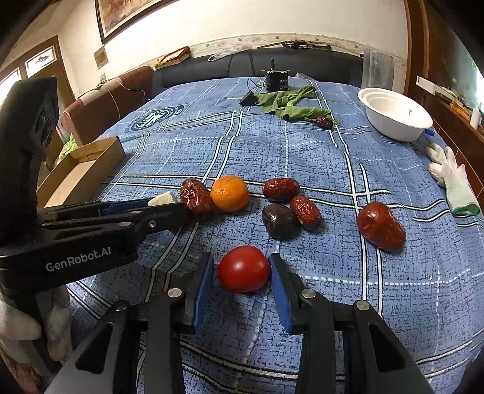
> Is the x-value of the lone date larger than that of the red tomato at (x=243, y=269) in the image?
yes
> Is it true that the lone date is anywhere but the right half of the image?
no
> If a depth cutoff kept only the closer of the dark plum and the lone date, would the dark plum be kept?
yes
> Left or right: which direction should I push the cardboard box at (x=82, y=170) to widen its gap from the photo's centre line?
left
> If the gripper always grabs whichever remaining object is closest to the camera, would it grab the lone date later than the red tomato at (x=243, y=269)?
yes
